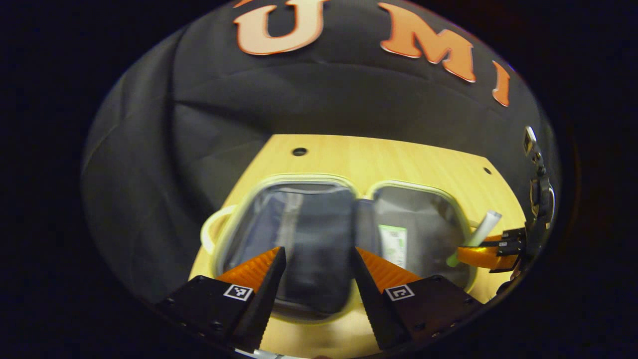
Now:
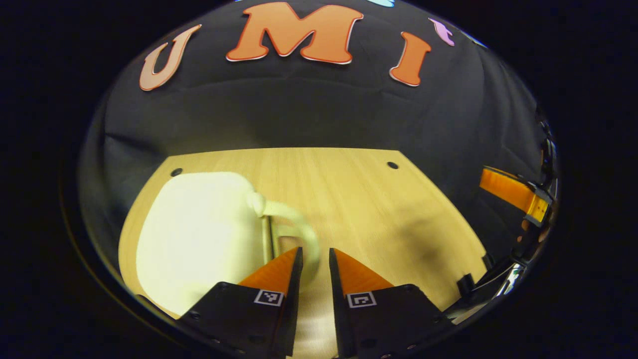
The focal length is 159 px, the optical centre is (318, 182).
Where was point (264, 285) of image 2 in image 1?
on the gripper
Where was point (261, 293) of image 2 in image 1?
on the gripper
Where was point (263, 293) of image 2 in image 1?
on the gripper
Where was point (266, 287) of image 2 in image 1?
on the gripper
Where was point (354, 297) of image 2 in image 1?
on the gripper
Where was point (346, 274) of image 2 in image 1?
on the gripper
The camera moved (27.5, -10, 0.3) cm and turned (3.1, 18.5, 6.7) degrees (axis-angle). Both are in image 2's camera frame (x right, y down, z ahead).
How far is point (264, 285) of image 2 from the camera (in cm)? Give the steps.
Match in image 1: it moves with the camera, so can't triangulate
Estimated depth ≈ 7.0 cm
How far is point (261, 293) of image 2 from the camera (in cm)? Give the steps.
Match in image 1: it moves with the camera, so can't triangulate
Estimated depth ≈ 6.0 cm
